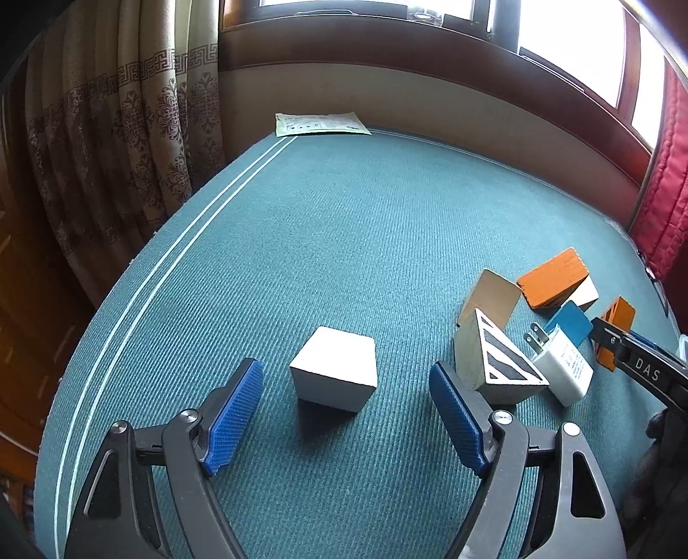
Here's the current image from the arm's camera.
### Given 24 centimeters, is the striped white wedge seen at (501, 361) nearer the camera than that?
Yep.

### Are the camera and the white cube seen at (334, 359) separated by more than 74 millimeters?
Yep.

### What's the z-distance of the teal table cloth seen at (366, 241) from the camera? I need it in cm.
Close to 19.2 centimeters.

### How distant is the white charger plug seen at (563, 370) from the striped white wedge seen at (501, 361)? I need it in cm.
Around 5.8 centimeters.

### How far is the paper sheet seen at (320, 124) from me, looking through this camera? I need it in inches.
Approximately 14.2 inches.

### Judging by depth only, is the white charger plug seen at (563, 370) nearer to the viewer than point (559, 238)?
Yep.

